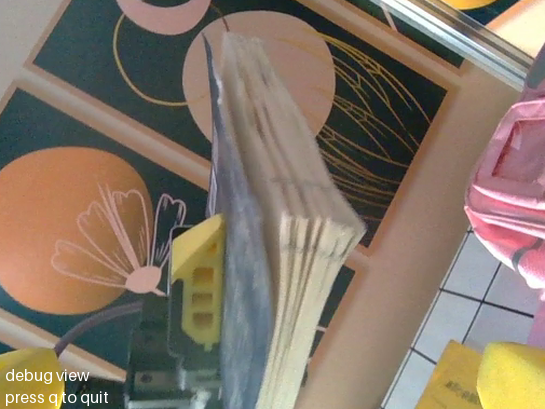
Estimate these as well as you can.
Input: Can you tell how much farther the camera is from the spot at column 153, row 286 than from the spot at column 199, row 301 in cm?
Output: 45.0 cm.
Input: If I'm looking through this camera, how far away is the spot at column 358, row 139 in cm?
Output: 72.1 cm.
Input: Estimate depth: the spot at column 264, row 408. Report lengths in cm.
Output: 13.1 cm.
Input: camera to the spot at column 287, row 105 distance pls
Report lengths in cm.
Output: 15.6 cm.
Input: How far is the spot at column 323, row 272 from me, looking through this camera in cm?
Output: 10.4 cm.
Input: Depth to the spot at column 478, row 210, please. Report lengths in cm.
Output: 48.5 cm.
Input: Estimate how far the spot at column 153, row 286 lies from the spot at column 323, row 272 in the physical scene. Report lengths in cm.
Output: 59.9 cm.
